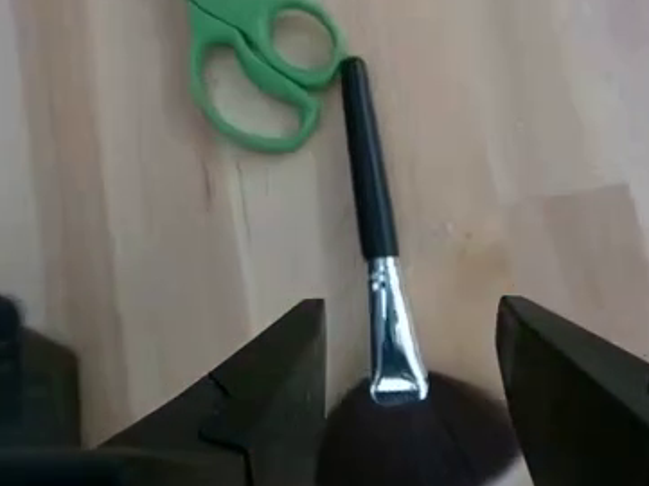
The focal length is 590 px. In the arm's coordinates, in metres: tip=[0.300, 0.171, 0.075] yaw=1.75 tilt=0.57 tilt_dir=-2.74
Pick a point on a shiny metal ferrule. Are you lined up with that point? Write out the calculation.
Shiny metal ferrule: pixel (400, 386)
Where the gripper would land: (437, 337)
Error right in the image ≈ -0.011 m
Error up in the image ≈ -0.015 m
Image right, in the arm's axes = (cos(yaw), sin(yaw)) = (cos(1.75), sin(1.75)) = (-0.178, 0.984)
Image up, in the arm's axes = (-sin(yaw), cos(yaw)) = (-0.984, -0.178)
Move = error right × image right + error up × image up = -0.011 × (-0.178, 0.984) + (-0.015) × (-0.984, -0.178) = (0.017, -0.008) m
Target = tip + move = (0.300, 0.171) + (0.017, -0.008) = (0.317, 0.163) m
Distance to move = √(0.017² + (-0.008)²) = 0.019 m
Lined up (within 0.02 m)? 0.019 < 0.02, so yes
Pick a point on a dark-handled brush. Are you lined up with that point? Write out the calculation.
Dark-handled brush: pixel (419, 447)
Where the gripper would land: (437, 337)
Error right in the image ≈ -0.006 m
Error up in the image ≈ -0.033 m
Image right, in the arm's axes = (cos(yaw), sin(yaw)) = (cos(1.75), sin(1.75)) = (-0.178, 0.984)
Image up, in the arm's axes = (-sin(yaw), cos(yaw)) = (-0.984, -0.178)
Move = error right × image right + error up × image up = -0.006 × (-0.178, 0.984) + (-0.033) × (-0.984, -0.178) = (0.034, 0.000) m
Target = tip + move = (0.300, 0.171) + (0.034, 0.000) = (0.334, 0.171) m
Distance to move = √(0.034² + 0.000²) = 0.034 m
Lined up (within 0.02 m)? 0.034 ≥ 0.02, so no
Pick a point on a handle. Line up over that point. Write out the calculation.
Handle: pixel (364, 146)
Where the gripper would land: (437, 337)
Error right in the image ≈ -0.022 m
Error up in the image ≈ 0.063 m
Image right, in the arm's axes = (cos(yaw), sin(yaw)) = (cos(1.75), sin(1.75)) = (-0.178, 0.984)
Image up, in the arm's axes = (-sin(yaw), cos(yaw)) = (-0.984, -0.178)
Move = error right × image right + error up × image up = -0.022 × (-0.178, 0.984) + 0.063 × (-0.984, -0.178) = (-0.058, -0.033) m
Target = tip + move = (0.300, 0.171) + (-0.058, -0.033) = (0.242, 0.138) m
Distance to move = √((-0.058)² + (-0.033)²) = 0.067 m
Already lined up (within 0.02 m)? 0.067 ≥ 0.02, so no
